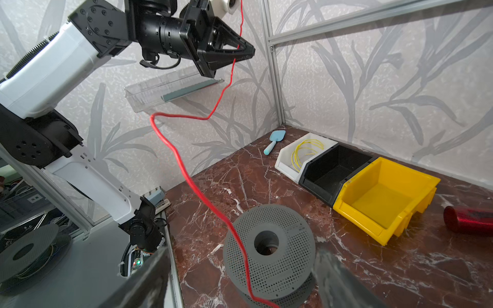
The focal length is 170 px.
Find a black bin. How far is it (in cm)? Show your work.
Location: (326, 173)
Endpoints: (311, 193), (352, 149)
Apparent size = √((352 - 311)² + (193 - 149)²) = 60 px
Actual size ≈ 18.6 cm
Distance from the camera = focal length · actual size / apparent size = 170 · 18.6 / 60 = 52.7 cm
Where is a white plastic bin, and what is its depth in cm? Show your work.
Location: (285, 167)
Endpoints: (282, 173), (319, 136)
Apparent size = √((319 - 282)² + (173 - 136)²) = 52 px
Actual size ≈ 18.9 cm
Distance from the camera = focal length · actual size / apparent size = 170 · 18.9 / 52 = 61.8 cm
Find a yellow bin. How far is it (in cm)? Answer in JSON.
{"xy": [389, 190], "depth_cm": 46.6}
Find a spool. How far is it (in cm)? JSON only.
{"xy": [274, 232], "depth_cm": 39.4}
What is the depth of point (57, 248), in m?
0.650
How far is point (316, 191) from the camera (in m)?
0.494
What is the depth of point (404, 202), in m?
0.429
